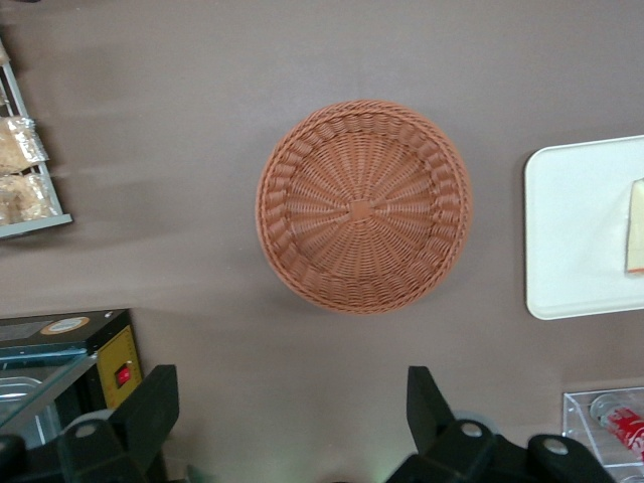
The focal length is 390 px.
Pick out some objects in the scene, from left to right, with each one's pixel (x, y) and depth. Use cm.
- plastic-wrapped bread: [9, 212]; 56.5 cm
- plastic-wrapped bread: [21, 147]; 55.3 cm
- plastic-wrapped bread: [33, 198]; 57.0 cm
- clear plastic container: [44, 427]; 54.5 cm
- round wicker basket: [363, 206]; 57.2 cm
- white rectangular tray: [578, 195]; 57.4 cm
- clear plastic container: [584, 414]; 65.2 cm
- red soda bottle: [626, 425]; 60.3 cm

